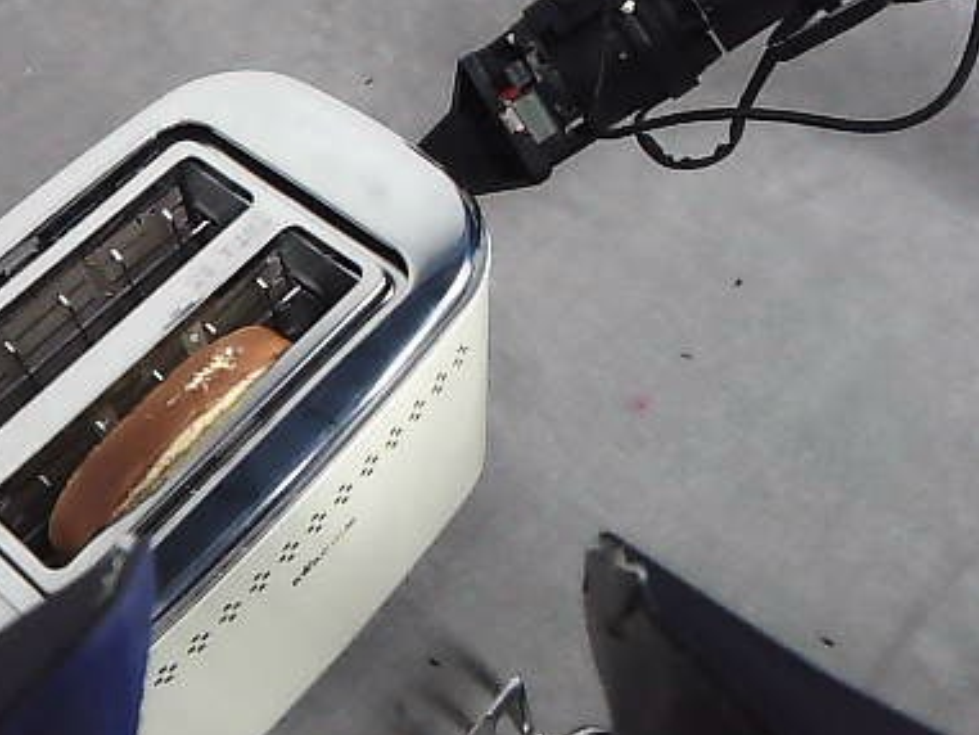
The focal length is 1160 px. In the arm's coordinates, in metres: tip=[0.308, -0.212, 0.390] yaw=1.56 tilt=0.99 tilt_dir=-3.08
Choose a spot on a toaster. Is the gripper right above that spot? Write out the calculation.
Toaster: at (253, 199)
Going straight down, the gripper lands: below the picture
Gap right in the picture ≈ -0.064 m
Gap up in the picture ≈ 0.231 m
Picture right, in the arm's axes = (cos(yaw), sin(yaw)) = (cos(1.56), sin(1.56)) = (0.011, 1.000)
Picture up, in the arm's axes = (-sin(yaw), cos(yaw)) = (-1.000, 0.011)
Move = gap right × picture right + gap up × picture up = -0.064 × (0.011, 1.000) + 0.231 × (-1.000, 0.011) = (-0.232, -0.061) m
Target = tip + move = (0.308, -0.212) + (-0.232, -0.061) = (0.076, -0.273) m
Length of the move = √((-0.232)² + (-0.061)²) = 0.240 m
Lined up (within 0.02 m)? 0.240 ≥ 0.02, so no
